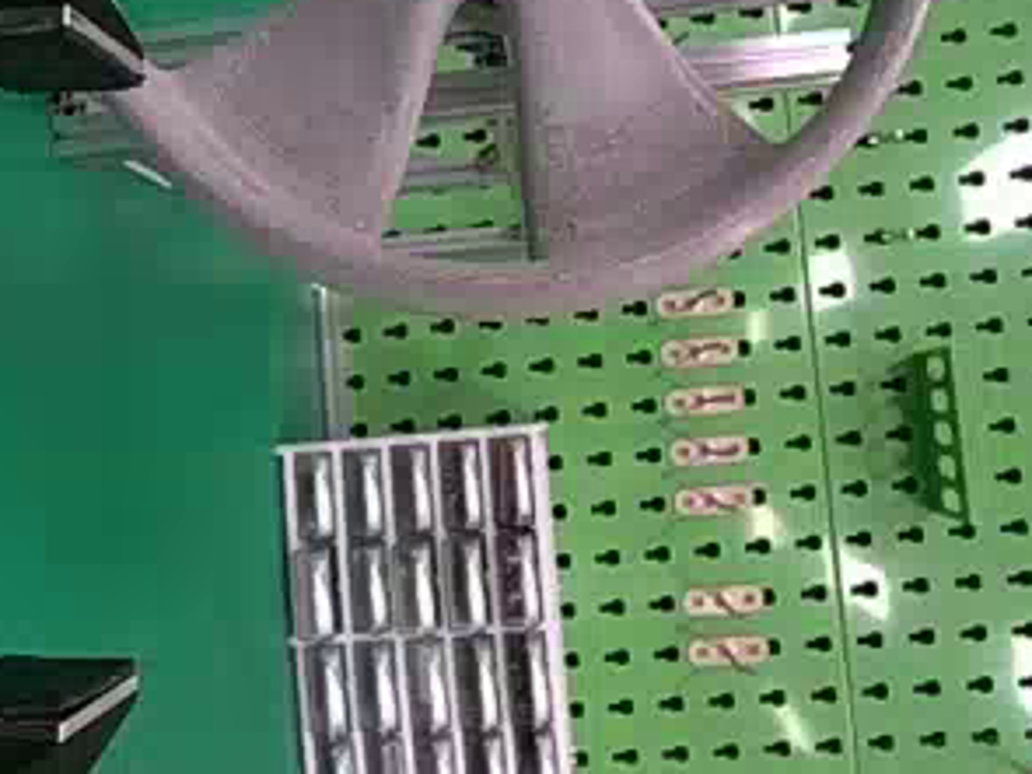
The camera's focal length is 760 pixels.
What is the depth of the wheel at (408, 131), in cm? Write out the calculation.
Physical span ≈ 21.9 cm
Endpoints: (138, 131), (865, 131)
Span in pixels = 865 - 138 = 727 px
Distance = focal length · physical span / span in pixels = 760 · 21.9 / 727 = 22.9 cm
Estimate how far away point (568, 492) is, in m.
0.770
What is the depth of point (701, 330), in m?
0.769
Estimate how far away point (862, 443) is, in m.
0.751
